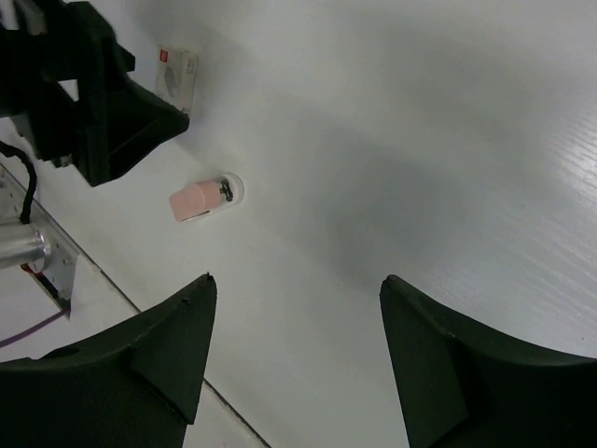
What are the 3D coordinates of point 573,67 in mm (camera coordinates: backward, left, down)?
(-177, -130, -78)

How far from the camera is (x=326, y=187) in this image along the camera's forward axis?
261 millimetres

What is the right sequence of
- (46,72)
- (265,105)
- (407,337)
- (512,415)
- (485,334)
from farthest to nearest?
1. (265,105)
2. (46,72)
3. (407,337)
4. (485,334)
5. (512,415)

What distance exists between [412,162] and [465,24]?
0.08 metres

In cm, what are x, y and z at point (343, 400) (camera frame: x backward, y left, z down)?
(-29.7, -3.1, 14.0)

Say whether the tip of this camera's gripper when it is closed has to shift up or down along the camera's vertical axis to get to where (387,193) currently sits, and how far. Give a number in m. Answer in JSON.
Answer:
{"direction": "up", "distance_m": 0.044}

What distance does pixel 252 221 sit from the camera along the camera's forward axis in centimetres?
30.4

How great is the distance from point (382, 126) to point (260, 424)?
300 millimetres

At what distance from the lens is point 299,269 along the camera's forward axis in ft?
0.95

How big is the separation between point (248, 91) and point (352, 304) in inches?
7.00

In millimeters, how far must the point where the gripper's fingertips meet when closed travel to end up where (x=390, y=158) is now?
121

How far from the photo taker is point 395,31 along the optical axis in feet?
0.70

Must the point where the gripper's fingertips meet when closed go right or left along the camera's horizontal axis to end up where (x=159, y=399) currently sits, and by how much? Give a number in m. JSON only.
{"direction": "left", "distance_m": 0.033}

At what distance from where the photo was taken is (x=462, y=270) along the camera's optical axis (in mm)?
226

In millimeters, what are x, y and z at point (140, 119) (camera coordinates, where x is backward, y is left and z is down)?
(-228, 103, -68)

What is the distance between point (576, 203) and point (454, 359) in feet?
0.52

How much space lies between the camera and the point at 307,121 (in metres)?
0.26

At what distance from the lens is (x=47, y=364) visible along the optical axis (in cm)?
6.3

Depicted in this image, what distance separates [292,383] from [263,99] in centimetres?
23.8

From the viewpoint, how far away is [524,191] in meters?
0.20

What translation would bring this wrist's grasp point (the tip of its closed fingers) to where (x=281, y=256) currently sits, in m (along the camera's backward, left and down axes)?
(-0.148, 0.017, 0.001)

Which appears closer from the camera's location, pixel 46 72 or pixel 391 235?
pixel 46 72

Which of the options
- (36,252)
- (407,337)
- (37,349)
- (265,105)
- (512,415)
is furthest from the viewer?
(37,349)

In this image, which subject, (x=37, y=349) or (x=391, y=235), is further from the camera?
(x=37, y=349)

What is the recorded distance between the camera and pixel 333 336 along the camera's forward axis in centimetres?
28.8

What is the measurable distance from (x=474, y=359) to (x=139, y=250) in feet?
1.28
